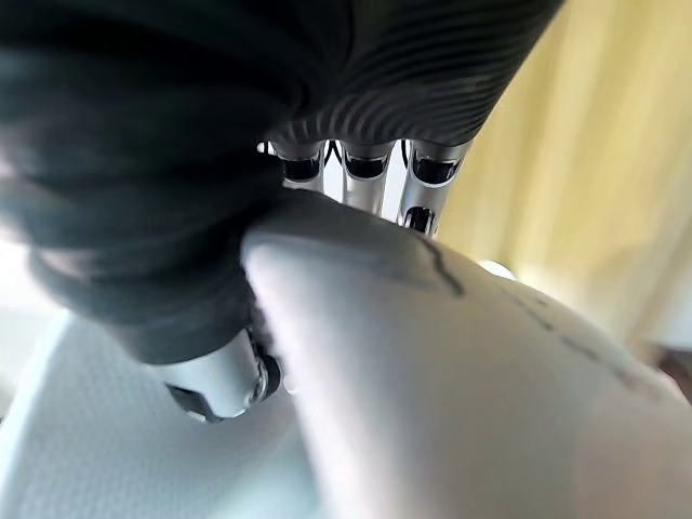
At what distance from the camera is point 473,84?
0.210 feet

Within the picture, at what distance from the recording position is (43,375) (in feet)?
0.23

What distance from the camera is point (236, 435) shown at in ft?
0.30

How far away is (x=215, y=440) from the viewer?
3.54 inches

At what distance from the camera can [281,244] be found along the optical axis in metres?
0.07

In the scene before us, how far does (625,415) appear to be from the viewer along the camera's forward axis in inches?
2.61

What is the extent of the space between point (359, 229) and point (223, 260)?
0.099 feet

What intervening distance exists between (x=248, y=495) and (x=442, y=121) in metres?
0.11

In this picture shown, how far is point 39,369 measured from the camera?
7.2cm

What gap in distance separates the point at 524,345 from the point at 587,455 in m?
0.02

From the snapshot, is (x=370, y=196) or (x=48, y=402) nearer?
(x=48, y=402)

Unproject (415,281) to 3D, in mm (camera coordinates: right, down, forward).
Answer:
(17, 2, 71)

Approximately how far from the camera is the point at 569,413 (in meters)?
0.06

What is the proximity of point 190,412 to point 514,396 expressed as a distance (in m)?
0.07

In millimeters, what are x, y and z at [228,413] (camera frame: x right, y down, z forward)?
(-28, 36, 84)

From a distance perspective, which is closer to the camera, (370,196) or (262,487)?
(262,487)

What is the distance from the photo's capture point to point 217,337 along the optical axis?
6.9cm

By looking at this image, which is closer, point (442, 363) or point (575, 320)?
point (442, 363)

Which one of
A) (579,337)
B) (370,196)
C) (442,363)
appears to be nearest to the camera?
(442,363)

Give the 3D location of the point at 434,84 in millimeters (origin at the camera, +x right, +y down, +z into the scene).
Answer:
(18, -35, 62)

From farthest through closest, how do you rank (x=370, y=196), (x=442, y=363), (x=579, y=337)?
(x=370, y=196) → (x=579, y=337) → (x=442, y=363)

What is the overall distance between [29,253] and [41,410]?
3.8 cm

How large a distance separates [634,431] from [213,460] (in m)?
0.10
